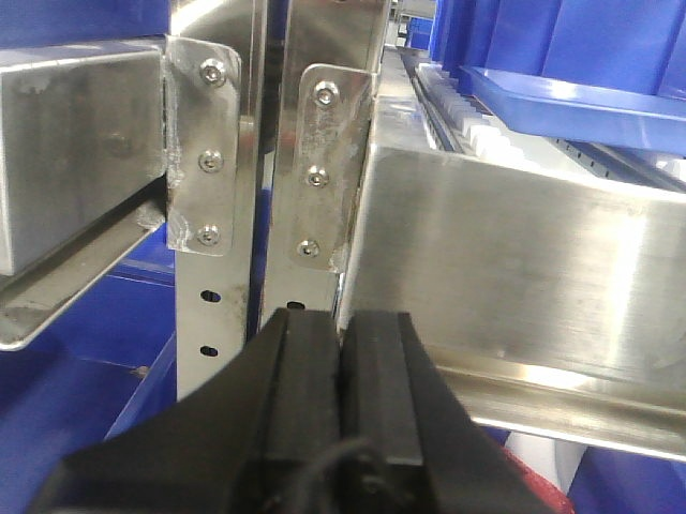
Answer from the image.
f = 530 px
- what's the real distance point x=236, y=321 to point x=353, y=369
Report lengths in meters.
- 0.260 m or so.
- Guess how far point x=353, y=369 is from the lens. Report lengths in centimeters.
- Looks like 9.2 cm.
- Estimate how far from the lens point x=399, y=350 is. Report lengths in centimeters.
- Maybe 9.8 cm.
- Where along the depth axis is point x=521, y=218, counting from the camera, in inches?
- I'd say 6.9 in.
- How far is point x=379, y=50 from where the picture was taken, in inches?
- It's roughly 10.4 in from the lens.
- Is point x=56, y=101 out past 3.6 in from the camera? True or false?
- true
